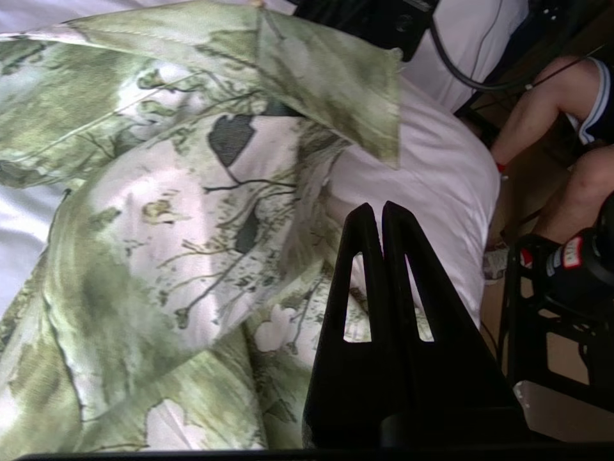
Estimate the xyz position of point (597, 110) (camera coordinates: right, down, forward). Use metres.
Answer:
(0.772, -0.321, 1.055)

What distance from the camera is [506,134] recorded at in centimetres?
122.4

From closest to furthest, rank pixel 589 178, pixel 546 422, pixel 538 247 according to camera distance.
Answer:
1. pixel 546 422
2. pixel 538 247
3. pixel 589 178

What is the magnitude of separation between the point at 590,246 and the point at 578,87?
2.726 feet

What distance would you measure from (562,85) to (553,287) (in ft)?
2.736

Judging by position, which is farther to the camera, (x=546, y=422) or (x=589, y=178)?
(x=589, y=178)

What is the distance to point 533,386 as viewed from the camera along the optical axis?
0.407 m

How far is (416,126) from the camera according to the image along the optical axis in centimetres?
53.6

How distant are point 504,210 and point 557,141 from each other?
1.796 feet

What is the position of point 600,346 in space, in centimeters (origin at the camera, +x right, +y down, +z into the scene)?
(34.2, 13.5, 45.7)

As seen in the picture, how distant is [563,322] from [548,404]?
117mm

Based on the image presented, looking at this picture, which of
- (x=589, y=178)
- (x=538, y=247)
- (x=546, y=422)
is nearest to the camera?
(x=546, y=422)

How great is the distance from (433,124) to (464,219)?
146 millimetres

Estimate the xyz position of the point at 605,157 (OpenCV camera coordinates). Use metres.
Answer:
(0.683, -0.167, 0.904)

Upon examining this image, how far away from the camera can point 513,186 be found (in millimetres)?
1482

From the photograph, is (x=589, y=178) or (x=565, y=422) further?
(x=589, y=178)

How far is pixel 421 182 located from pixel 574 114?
892 millimetres

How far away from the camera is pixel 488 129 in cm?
154.1

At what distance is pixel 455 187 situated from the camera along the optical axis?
51.2 cm

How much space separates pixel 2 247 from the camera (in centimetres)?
27.7

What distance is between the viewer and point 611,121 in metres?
1.063

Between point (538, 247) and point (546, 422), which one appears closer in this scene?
point (546, 422)

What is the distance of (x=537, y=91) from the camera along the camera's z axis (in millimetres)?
1102
